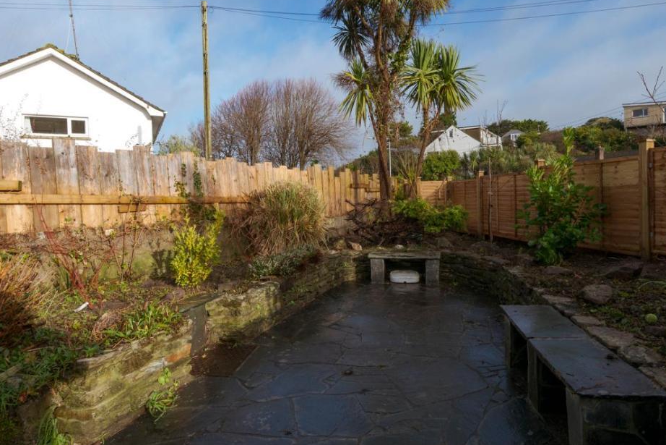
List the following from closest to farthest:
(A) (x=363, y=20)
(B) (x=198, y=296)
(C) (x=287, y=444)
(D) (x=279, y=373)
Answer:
(C) (x=287, y=444) < (D) (x=279, y=373) < (B) (x=198, y=296) < (A) (x=363, y=20)

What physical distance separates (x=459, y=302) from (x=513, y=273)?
85cm

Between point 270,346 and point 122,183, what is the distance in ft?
8.54

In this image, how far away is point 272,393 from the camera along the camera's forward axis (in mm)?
2990

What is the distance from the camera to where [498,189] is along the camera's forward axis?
7844mm

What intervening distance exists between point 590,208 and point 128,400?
5175mm

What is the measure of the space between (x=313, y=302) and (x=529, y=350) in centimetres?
329

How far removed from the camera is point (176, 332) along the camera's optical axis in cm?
314

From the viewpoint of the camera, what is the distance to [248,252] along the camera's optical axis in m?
6.05

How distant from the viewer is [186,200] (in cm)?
554

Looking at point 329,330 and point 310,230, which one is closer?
point 329,330

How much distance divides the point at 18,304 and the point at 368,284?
4871mm

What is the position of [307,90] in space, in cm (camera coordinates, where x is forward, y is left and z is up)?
(2107, 126, 668)

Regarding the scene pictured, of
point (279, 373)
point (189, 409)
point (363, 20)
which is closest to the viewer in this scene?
point (189, 409)

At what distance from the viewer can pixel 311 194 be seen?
644 cm

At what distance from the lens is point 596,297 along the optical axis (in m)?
3.30

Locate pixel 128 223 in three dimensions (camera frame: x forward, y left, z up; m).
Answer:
(4.82, 2.27, 0.00)

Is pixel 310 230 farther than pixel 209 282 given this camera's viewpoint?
Yes

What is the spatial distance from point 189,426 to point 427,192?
9.56 m

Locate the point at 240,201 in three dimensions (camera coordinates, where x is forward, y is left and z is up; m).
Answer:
(6.40, 1.37, 0.33)

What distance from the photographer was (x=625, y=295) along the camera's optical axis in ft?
11.1

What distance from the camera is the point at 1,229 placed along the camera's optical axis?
4012mm
